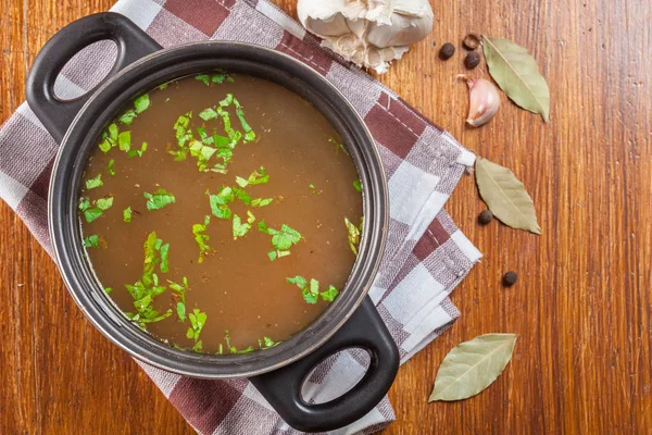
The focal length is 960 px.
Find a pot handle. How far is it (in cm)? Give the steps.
Position in the image: (66, 51)
Opposite edges: (32, 109), (128, 19)
Span in the image = sqrt((128 - 32)^2 + (109 - 19)^2) = 132 px
Physical span ≈ 6.5 cm
Depth = focal length * physical span / span in the image = 960 * 6.5 / 132 = 47.3 cm
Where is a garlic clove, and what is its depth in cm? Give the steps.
Position in the image: (480, 100)
Opposite edges: (478, 78), (484, 124)
Span in the image = sqrt((484 - 478)^2 + (124 - 78)^2) = 46 px
Physical span ≈ 2.6 cm
Depth = focal length * physical span / span in the image = 960 * 2.6 / 46 = 54.3 cm
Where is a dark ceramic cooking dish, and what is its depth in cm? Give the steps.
Position in the image: (109, 317)
Opposite edges: (63, 29), (370, 408)
Span in the image = sqrt((370 - 63)^2 + (408 - 29)^2) = 488 px
Physical span ≈ 24.2 cm
Depth = focal length * physical span / span in the image = 960 * 24.2 / 488 = 47.6 cm
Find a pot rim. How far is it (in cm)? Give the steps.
Position in the image: (107, 306)
Opposite edges: (48, 221), (387, 201)
Span in the image = sqrt((387 - 48)^2 + (221 - 201)^2) = 340 px
Physical span ≈ 16.9 cm
Depth = focal length * physical span / span in the image = 960 * 16.9 / 340 = 47.7 cm
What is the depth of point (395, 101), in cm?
53.0
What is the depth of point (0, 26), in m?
0.53
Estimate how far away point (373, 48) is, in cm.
52.8
